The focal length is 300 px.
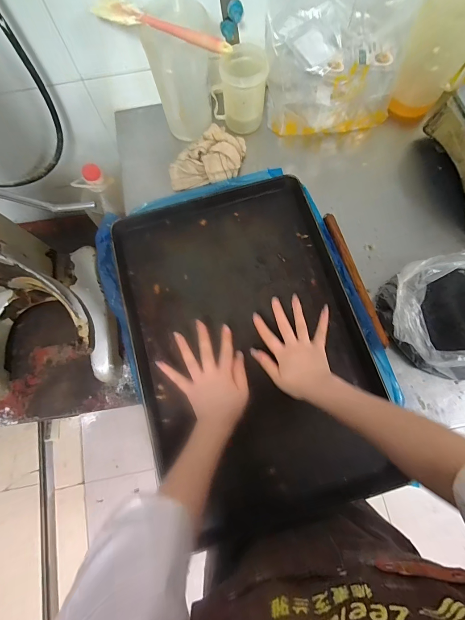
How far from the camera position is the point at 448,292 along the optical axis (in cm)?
57.2

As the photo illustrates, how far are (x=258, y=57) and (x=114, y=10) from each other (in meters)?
0.275

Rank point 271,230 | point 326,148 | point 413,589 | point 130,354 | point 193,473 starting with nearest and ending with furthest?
point 413,589 < point 193,473 < point 130,354 < point 271,230 < point 326,148

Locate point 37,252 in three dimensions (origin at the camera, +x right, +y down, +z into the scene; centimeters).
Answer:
(-50.1, -14.8, 77.7)

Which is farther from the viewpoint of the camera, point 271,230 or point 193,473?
point 271,230

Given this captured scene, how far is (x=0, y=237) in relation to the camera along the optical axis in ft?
2.115

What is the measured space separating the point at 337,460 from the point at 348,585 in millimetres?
311

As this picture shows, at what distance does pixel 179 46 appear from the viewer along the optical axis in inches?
21.51

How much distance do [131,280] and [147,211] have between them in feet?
0.477

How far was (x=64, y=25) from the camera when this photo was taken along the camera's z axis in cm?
57.2

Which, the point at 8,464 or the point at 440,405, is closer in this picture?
the point at 440,405

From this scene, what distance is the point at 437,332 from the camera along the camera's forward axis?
564 millimetres

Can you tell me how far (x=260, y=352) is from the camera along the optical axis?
0.535 m

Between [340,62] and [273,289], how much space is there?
44.0cm

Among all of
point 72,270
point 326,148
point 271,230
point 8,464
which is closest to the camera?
point 271,230

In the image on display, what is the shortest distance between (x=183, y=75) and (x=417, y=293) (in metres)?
0.601

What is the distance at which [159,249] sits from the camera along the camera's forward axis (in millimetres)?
619

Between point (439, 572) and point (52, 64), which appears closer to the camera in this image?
point (439, 572)

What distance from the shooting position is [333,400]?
436 millimetres

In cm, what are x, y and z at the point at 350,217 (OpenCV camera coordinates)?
(25.3, -19.7, 64.6)

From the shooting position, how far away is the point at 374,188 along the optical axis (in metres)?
0.676

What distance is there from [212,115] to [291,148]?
0.653 feet

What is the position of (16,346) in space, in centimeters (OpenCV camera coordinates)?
(-65.0, 11.0, 91.1)
